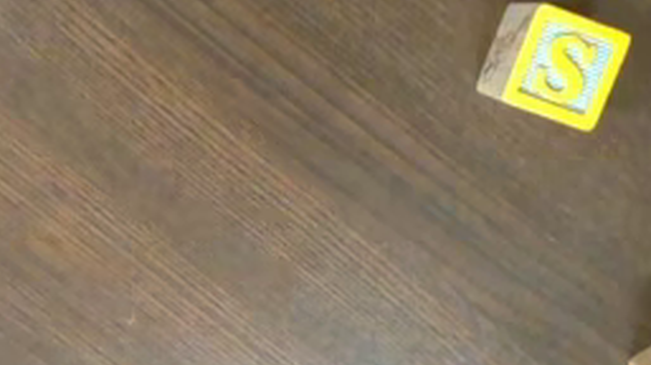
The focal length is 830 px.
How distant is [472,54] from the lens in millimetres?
272

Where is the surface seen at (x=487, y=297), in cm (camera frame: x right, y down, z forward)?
(5.7, 4.1, 29.1)

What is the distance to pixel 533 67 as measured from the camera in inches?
9.60

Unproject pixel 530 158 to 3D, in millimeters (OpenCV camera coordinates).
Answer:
(69, -8, 281)

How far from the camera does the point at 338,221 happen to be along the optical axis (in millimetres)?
281

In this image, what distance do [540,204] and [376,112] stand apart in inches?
2.58

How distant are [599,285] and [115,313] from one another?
0.558ft

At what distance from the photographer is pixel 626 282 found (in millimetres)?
294

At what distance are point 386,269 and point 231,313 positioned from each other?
0.056 metres

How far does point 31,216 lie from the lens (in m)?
0.272

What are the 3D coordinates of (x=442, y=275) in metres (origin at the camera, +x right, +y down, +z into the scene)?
(0.040, 0.032, 0.288)

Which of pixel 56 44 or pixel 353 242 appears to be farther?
pixel 353 242

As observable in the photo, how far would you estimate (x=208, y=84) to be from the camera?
0.878 feet

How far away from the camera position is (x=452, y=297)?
0.951ft

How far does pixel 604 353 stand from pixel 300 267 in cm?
11.5

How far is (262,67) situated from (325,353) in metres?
0.103

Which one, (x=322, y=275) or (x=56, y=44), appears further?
(x=322, y=275)

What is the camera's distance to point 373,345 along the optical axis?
0.291 metres

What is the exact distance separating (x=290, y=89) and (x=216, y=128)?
2.7cm

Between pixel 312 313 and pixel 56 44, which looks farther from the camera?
pixel 312 313

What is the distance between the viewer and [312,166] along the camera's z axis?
0.906 feet
